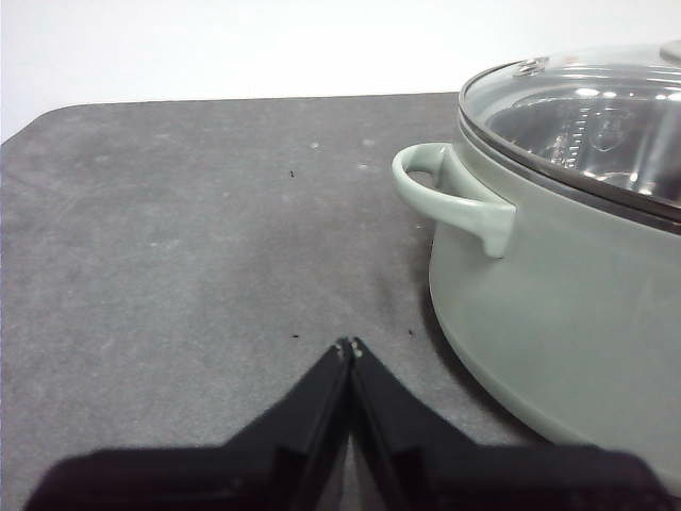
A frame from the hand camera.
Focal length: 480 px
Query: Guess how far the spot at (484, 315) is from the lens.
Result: 22.8 cm
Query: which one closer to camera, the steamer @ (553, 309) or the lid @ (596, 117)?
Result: the steamer
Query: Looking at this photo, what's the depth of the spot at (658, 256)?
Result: 16.0 cm
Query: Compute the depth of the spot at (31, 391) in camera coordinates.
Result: 27.4 cm
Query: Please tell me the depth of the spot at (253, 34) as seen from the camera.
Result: 68.9 cm
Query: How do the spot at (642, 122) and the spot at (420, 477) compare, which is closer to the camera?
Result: the spot at (420, 477)
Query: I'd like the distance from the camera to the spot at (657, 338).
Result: 17.1 cm
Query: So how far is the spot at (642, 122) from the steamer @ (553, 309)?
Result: 19.8 cm
